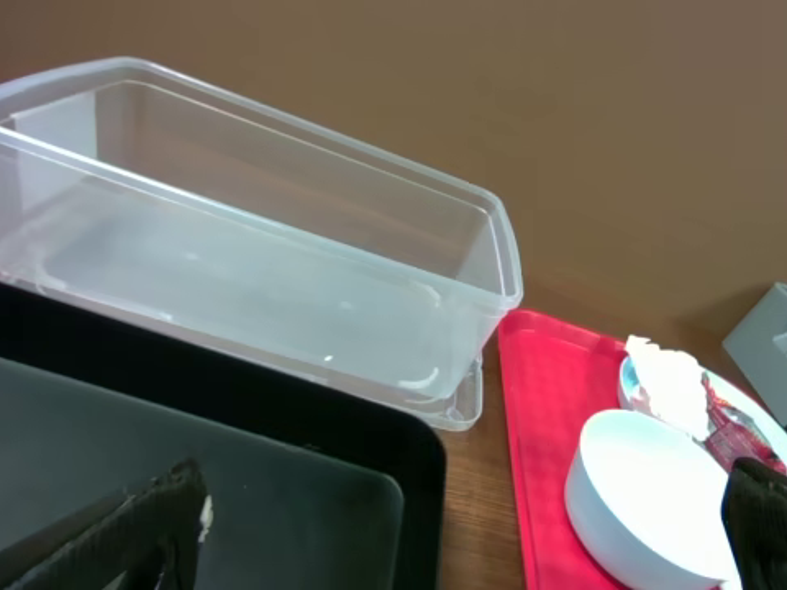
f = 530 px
* **L/R of the red tray seen at 561,361 w.r.t. gripper:** Right.
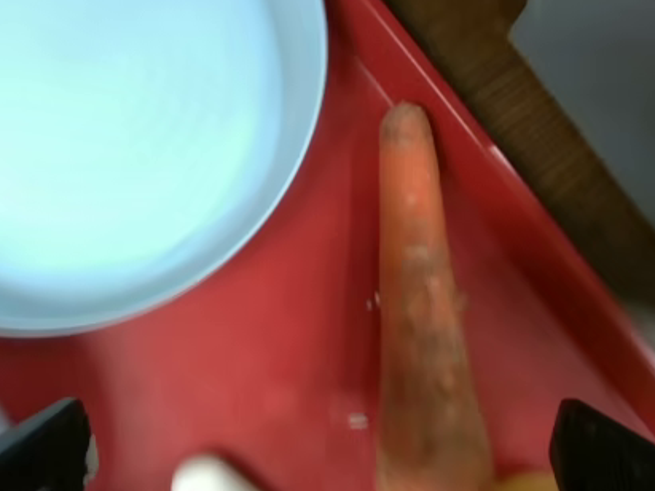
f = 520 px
* **L/R of the red tray seen at 235,375 w.r.t. gripper:** Left.
